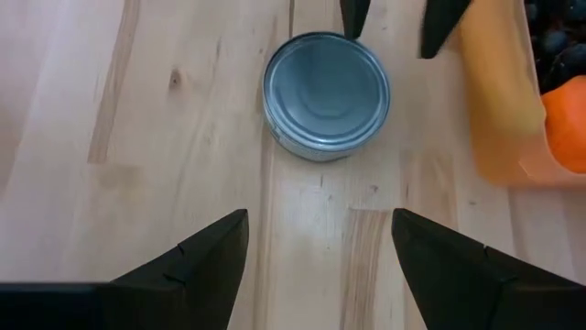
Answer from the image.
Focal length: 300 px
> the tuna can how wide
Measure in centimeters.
about 8.3 cm
